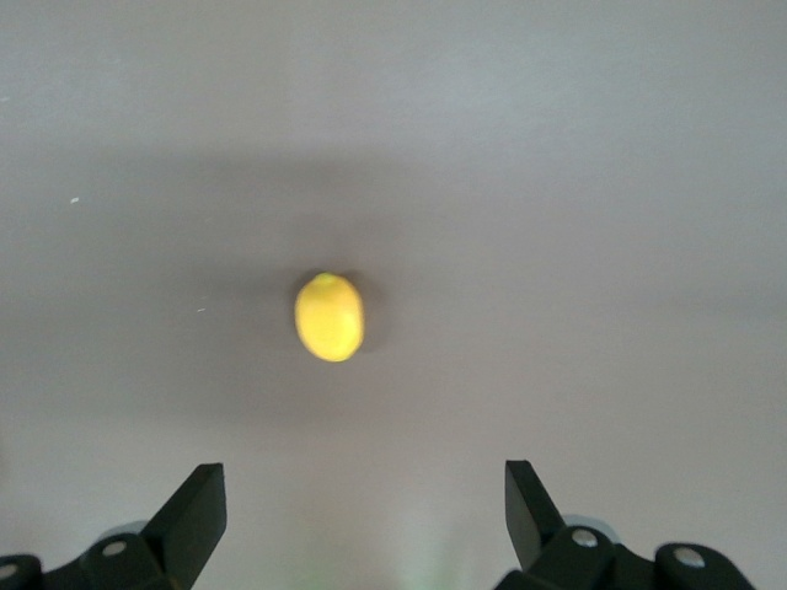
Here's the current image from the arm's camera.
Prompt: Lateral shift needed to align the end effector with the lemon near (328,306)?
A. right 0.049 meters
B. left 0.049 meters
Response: B

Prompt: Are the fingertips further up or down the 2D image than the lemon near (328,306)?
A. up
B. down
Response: B

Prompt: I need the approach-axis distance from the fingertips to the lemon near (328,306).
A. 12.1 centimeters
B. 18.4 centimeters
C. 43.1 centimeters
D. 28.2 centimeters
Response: D

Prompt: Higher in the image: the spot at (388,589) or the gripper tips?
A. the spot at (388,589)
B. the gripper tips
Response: B

